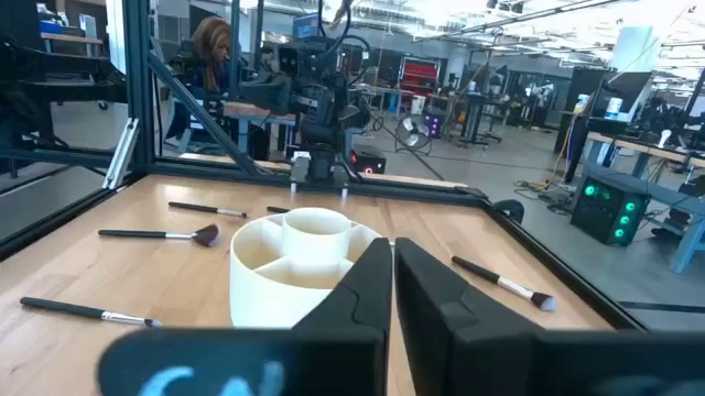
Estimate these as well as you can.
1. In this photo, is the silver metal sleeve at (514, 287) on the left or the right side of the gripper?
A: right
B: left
A
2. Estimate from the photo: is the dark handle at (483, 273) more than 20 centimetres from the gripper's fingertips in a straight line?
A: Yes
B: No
A
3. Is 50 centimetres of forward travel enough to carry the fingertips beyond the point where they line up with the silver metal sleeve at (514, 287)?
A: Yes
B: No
A
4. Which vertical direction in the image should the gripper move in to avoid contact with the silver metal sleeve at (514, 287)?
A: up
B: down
A
